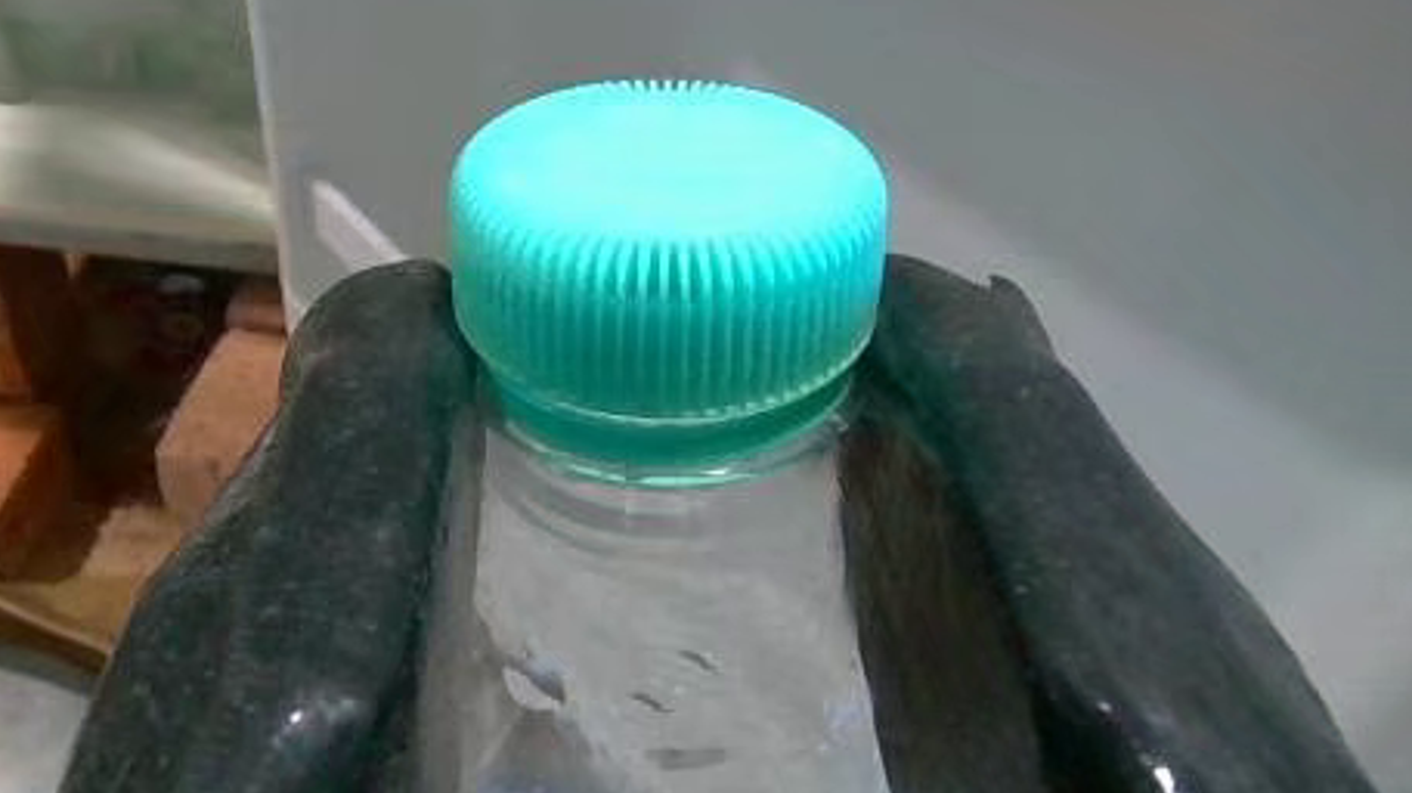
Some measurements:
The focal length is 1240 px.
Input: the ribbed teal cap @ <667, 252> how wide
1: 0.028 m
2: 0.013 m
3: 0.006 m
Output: 1
